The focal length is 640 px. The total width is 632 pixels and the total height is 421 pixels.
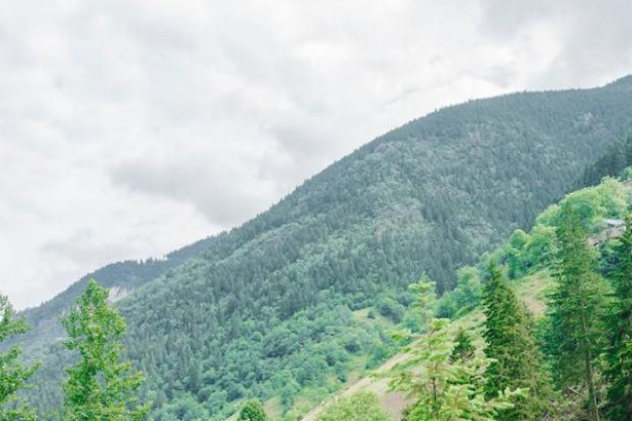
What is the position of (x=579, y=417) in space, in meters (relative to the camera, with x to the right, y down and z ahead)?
(17.88, 14.09, 39.76)

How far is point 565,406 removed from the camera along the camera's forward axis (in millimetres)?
41949

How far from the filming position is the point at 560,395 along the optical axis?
4106 centimetres

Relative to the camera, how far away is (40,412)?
21.7m

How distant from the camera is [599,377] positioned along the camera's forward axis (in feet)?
133

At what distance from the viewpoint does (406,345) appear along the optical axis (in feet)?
19.3

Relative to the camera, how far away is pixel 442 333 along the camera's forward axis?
5.66 m

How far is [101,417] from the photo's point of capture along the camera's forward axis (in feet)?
67.8

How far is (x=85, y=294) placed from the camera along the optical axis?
73.4ft

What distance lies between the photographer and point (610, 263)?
6640 cm
